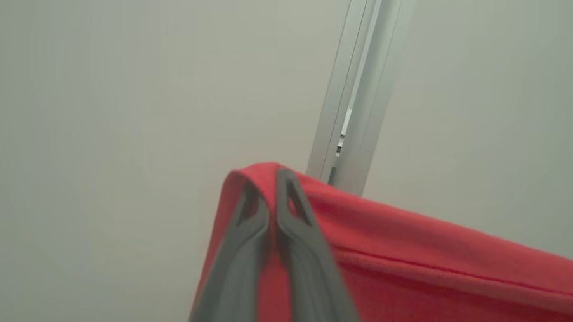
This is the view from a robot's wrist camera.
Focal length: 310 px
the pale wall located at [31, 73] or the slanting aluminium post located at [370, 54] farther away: the slanting aluminium post
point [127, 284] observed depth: 32.5 centimetres
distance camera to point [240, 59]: 31.8 centimetres
